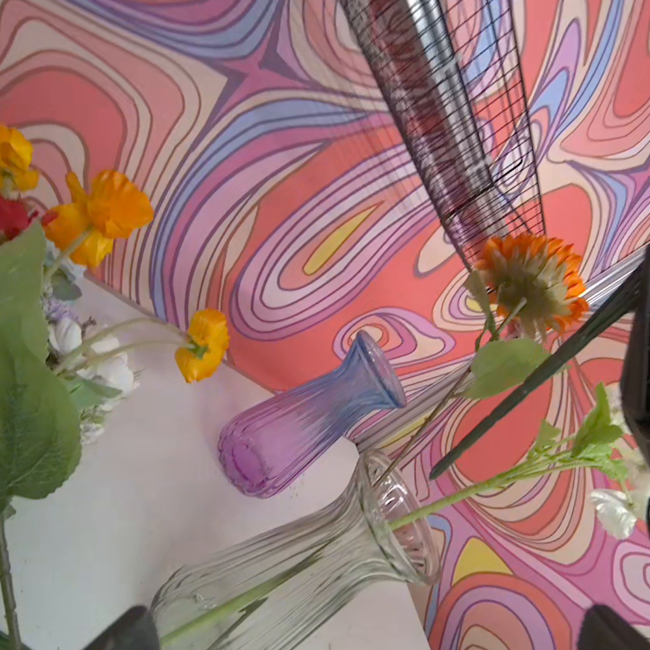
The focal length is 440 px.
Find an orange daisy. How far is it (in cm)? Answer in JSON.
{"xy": [531, 278], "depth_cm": 39.1}
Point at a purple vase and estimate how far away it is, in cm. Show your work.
Location: (300, 418)
Edge pixels: (288, 390), (328, 449)
Size in the image = sqrt((328 - 288)^2 + (449 - 390)^2) = 71 px
Physical size: about 8.2 cm
Distance from the camera = focal length * physical size / size in the image = 440 * 8.2 / 71 = 50.8 cm
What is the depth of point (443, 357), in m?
0.941
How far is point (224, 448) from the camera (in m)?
0.525
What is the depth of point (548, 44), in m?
0.553
